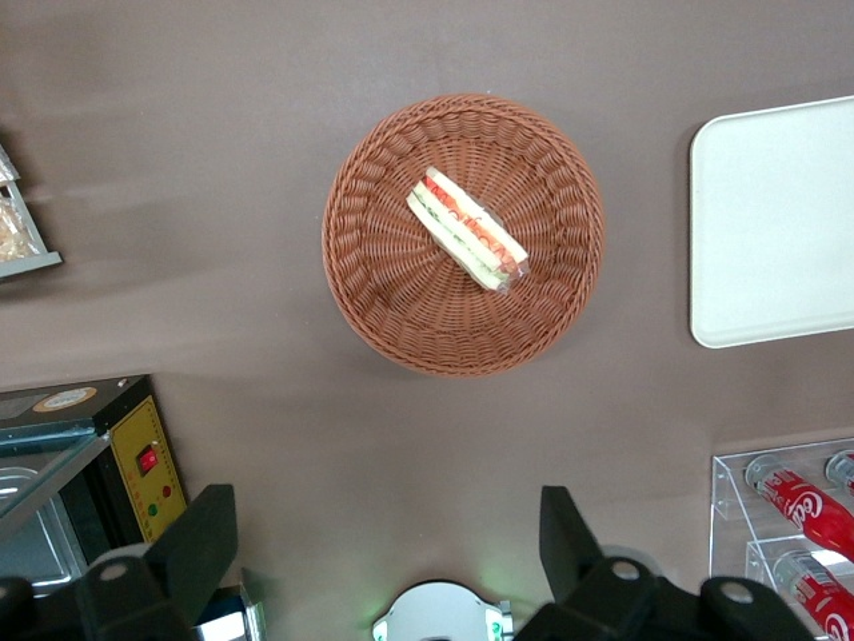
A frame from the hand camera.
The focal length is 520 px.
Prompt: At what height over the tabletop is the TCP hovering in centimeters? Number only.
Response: 45.4

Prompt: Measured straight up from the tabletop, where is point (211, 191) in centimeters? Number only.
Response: 0.0

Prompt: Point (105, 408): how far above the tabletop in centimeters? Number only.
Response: 10.0

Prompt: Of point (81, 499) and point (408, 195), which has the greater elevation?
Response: point (81, 499)

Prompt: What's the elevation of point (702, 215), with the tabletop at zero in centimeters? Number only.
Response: 0.0

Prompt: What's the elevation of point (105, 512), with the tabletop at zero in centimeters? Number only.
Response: 13.2

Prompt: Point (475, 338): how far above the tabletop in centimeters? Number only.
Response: 1.9

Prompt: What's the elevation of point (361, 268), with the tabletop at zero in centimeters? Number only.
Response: 2.1

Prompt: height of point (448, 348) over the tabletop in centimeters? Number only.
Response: 2.9

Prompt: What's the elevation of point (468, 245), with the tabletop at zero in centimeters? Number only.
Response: 10.2

